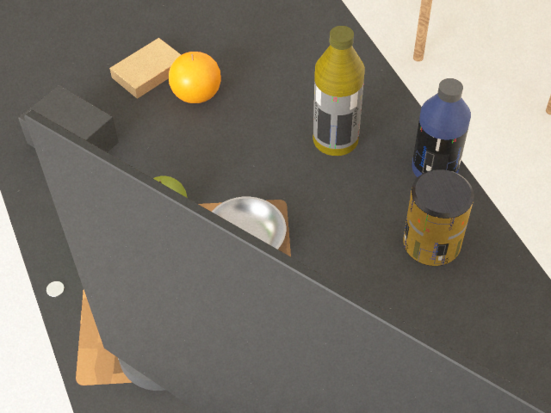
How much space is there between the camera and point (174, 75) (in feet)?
4.202

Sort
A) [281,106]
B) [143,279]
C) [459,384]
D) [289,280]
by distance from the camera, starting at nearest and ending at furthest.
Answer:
[459,384] < [289,280] < [143,279] < [281,106]

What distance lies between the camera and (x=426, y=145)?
1.174 m

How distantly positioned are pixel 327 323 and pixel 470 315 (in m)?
0.550

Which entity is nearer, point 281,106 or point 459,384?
point 459,384

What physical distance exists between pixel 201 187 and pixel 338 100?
0.221 meters

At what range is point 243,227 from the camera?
3.874 feet

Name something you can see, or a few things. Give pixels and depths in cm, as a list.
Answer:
- bottle (442, 130): 113.9 cm
- box (145, 68): 133.9 cm

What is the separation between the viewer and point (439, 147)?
3.818 feet

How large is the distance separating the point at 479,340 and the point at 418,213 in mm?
168

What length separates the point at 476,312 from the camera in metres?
1.103

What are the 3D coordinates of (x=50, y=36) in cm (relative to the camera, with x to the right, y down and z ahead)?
(-35.2, -26.6, 141.6)

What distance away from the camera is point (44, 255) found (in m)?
1.164

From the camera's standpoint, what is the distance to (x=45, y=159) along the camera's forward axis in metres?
0.688

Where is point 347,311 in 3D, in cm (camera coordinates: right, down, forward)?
(4.5, 6.5, 56.5)

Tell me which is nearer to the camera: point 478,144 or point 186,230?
point 186,230

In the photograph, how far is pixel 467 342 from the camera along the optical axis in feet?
3.538

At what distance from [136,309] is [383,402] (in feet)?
0.868
